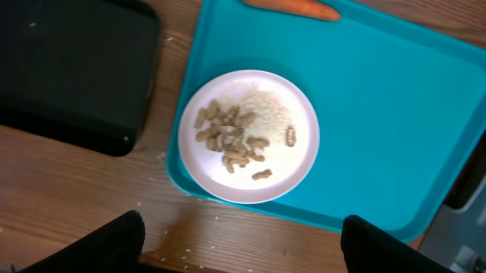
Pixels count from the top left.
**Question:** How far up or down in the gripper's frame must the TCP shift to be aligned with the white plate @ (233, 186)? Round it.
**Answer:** down 15cm

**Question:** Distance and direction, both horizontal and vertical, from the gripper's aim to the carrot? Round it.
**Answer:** right 10cm and up 7cm

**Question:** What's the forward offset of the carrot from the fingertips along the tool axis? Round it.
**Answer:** around 26cm

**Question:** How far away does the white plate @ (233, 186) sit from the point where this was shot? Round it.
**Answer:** around 36cm

